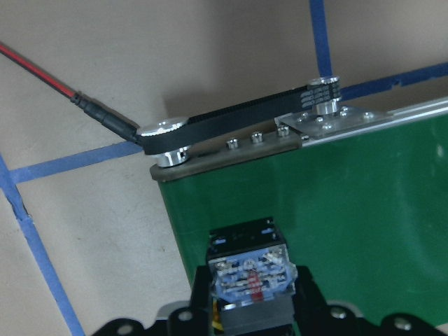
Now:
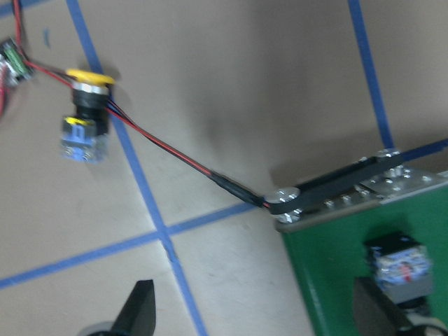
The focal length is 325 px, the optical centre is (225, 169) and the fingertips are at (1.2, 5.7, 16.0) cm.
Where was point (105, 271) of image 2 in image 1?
out of view
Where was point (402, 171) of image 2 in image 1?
[338, 106]
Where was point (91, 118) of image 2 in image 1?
out of view
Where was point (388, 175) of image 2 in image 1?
[320, 111]
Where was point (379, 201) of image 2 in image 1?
[301, 142]
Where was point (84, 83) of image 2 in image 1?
out of view
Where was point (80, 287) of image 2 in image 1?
out of view
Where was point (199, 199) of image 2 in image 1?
[60, 133]
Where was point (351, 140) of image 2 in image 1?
[277, 65]
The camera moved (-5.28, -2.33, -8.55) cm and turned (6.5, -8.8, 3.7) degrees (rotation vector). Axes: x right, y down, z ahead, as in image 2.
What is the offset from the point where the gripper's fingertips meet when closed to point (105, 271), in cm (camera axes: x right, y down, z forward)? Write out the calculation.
Same point in image 1: out of view, so can't triangulate
Depth by eye ≈ 33.7 cm
Right of the camera = (x − centre x) × depth ÷ focal length = (105 − 225) × 33.7 ÷ 325 = -12.4 cm
Down from the camera = (y − centre y) × depth ÷ focal length = (271 − 169) × 33.7 ÷ 325 = 10.6 cm
Offset = (right, down, depth) − fingertips = (-12.4, 10.6, 33.7) − (1.2, 5.7, 16.0) = (-13.6, 4.9, 17.7) cm
Would closing now pinch that exact spot? no
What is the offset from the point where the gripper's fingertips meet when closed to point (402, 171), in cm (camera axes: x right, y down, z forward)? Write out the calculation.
Same point in image 1: (338, 106)
Lens distortion: small
Without the rotation = (338, 106) rotated by (-6.5, 8.8, -3.7) degrees = (392, 132)
Parallax in y = 132 − 171 = -39 px
Pixels from centre = 132 − 169 = -37 px
Depth = (focal length × move down − pixels from centre × move ahead) ÷ parallax = (325 × (-2.33) − (-37) × (-8.55)) ÷ (-39) = (-757.25 − 316.35) ÷ (-39) = -1073.6 ÷ (-39) = 27.5 cm
Right of the camera = (x − centre x) × depth ÷ focal length = (402 − 225) × 27.5 ÷ 325 = 15.0 cm
Down from the camera = (y − centre y) × depth ÷ focal length = (171 − 169) × 27.5 ÷ 325 = 0.2 cm
Offset = (right, down, depth) − fingertips = (15.0, 0.2, 27.5) − (1.2, 5.7, 16.0) = (13.8, -5.5, 11.5) cm
Would closing now pinch that exact spot? no
